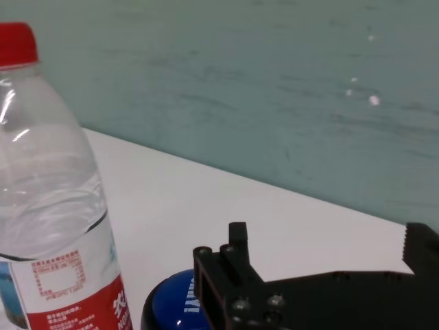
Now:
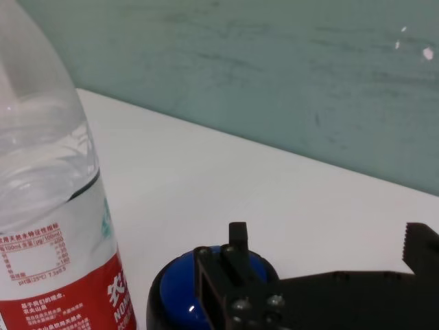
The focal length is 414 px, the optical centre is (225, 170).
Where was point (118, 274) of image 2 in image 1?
[121, 291]
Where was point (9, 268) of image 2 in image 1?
[39, 286]
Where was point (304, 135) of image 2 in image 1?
[275, 167]
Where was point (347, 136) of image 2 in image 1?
[312, 168]
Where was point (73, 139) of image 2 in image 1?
[89, 185]
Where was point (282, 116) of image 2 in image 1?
[256, 150]
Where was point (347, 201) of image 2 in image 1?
[313, 225]
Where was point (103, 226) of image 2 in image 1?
[111, 252]
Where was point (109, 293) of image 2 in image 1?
[114, 307]
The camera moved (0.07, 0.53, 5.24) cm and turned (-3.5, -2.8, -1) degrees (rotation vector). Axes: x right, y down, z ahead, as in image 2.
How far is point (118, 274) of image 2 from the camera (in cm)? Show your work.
In image 1: (121, 291)
Lens distortion: small
Corrected for the turn = (121, 291) rotated by (3.5, 2.8, 1) degrees = (142, 261)
Shift in x = 142 - 118 = 24 px
Pixels from centre = 142 - 225 = -83 px
Depth = (focal length * move right - pixels from centre * move ahead) / shift = (414 * 0.07 - (-83) * 5.24) / 24 = (28.98 - (-434.92)) / 24 = 463.9 / 24 = 19.3 cm
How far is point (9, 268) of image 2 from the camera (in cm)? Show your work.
In image 1: (39, 286)
Lens distortion: small
Corrected for the turn = (39, 286) rotated by (3.5, 2.8, 1) degrees = (64, 254)
Shift in x = 64 - 9 = 55 px
Pixels from centre = 64 - 225 = -161 px
Depth = (focal length * move right - pixels from centre * move ahead) / shift = (414 * 0.07 - (-161) * 5.24) / 55 = (28.98 - (-843.64)) / 55 = 872.62 / 55 = 15.9 cm
